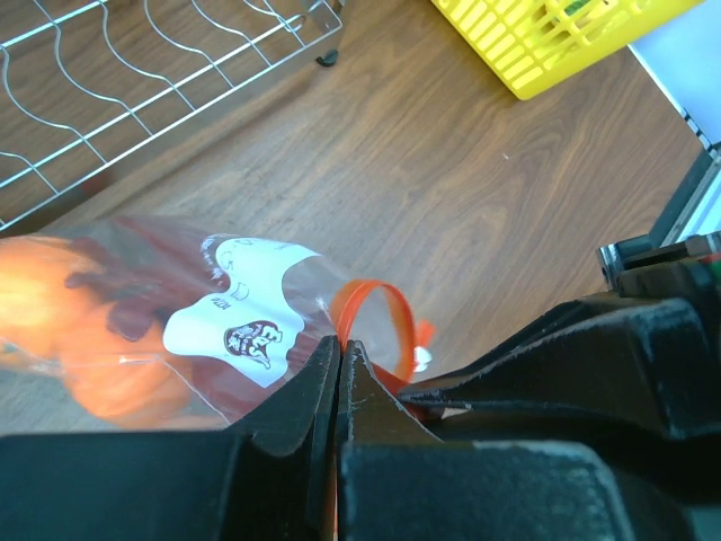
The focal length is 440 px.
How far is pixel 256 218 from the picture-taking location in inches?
15.49

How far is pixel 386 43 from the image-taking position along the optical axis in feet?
1.520

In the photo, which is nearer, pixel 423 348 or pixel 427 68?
pixel 423 348

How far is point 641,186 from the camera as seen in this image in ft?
1.854

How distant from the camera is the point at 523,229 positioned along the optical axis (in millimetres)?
491

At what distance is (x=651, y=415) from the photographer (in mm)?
75

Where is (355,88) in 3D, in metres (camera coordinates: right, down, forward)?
(-0.012, -0.188, 0.444)

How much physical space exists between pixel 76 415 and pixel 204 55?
0.320 meters

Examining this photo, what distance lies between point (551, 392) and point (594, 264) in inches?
18.47

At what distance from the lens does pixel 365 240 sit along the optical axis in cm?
42.6

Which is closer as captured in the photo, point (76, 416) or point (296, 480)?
point (296, 480)

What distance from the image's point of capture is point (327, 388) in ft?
0.324

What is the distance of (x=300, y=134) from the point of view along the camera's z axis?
1.371 ft

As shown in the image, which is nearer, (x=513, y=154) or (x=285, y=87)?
(x=285, y=87)

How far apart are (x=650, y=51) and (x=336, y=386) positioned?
73.5 centimetres

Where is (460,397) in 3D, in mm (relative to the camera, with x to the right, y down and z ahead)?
(30, 40, 143)

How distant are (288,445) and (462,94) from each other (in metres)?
0.494

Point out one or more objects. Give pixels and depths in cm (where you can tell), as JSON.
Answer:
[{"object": "table", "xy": [473, 169], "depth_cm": 47.9}, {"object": "orange", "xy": [56, 310]}, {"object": "bag", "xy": [136, 254]}]
